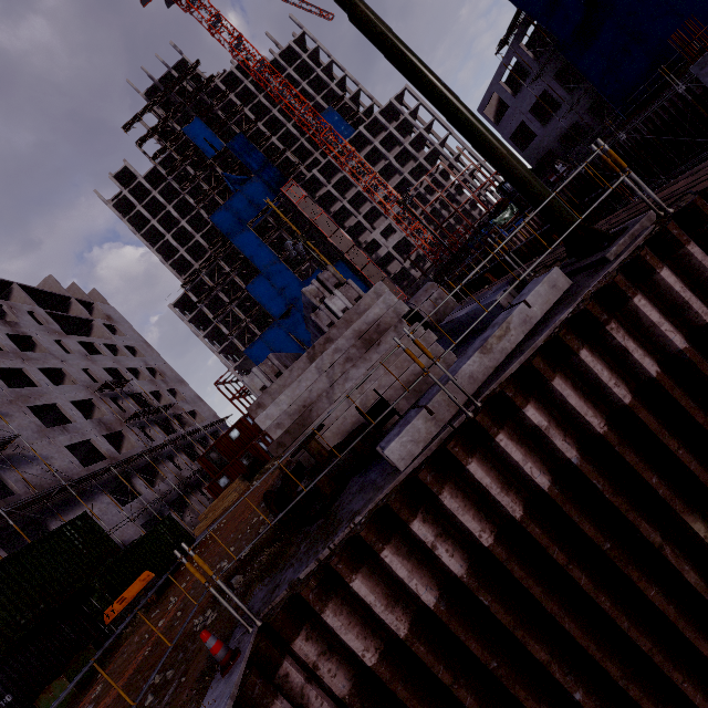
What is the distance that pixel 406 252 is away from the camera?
6944 cm

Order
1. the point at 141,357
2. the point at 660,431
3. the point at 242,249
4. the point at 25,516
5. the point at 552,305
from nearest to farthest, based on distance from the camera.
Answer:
the point at 660,431 → the point at 552,305 → the point at 25,516 → the point at 141,357 → the point at 242,249

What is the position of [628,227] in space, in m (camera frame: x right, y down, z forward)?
(4.12, -1.90, 5.30)

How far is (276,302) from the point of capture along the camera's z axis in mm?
62531

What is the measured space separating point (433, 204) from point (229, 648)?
233ft

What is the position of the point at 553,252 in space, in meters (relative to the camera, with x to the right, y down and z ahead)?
(5.42, -2.75, 9.60)

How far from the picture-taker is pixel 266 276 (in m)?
62.7

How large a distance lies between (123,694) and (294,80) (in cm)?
9284

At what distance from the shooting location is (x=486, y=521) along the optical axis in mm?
4449

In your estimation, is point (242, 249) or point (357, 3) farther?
point (242, 249)

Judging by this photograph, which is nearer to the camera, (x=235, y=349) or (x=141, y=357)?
(x=141, y=357)

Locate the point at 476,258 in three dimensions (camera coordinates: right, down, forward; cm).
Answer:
(1297, -1015, 3756)

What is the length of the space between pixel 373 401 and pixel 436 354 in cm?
172

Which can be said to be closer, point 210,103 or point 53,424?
point 53,424

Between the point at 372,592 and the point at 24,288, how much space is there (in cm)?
5106

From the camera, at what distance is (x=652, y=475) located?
14.5 feet

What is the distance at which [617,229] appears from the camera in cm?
567

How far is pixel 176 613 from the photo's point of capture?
9297mm

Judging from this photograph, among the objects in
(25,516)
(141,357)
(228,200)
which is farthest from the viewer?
(228,200)

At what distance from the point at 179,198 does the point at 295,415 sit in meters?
76.4

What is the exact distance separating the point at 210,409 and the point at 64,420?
67.0 ft

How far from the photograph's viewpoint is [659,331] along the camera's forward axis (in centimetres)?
451

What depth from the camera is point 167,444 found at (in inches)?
1309
